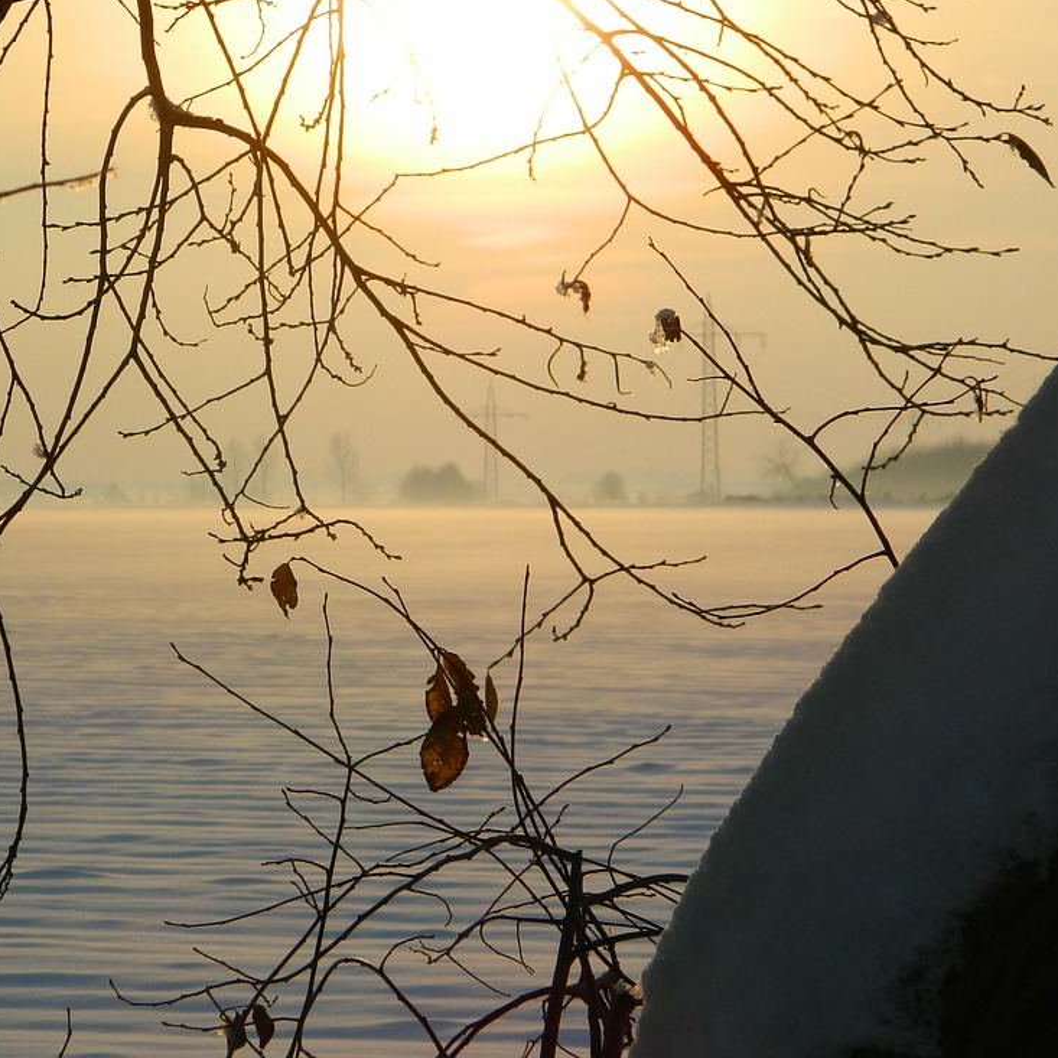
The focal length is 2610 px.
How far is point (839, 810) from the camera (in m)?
0.906
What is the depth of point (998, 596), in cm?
89.9
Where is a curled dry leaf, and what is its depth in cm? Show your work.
Position in the image: (452, 720)
Endpoints: (435, 793), (461, 660)
Size in pixels = √((461 − 435)² + (793 − 660)²) = 136 px
True size ≈ 7.5 cm
Depth = focal length × true size ÷ size in pixels = 2610 × 7.5 ÷ 136 = 143.9 cm
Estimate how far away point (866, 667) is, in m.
0.920
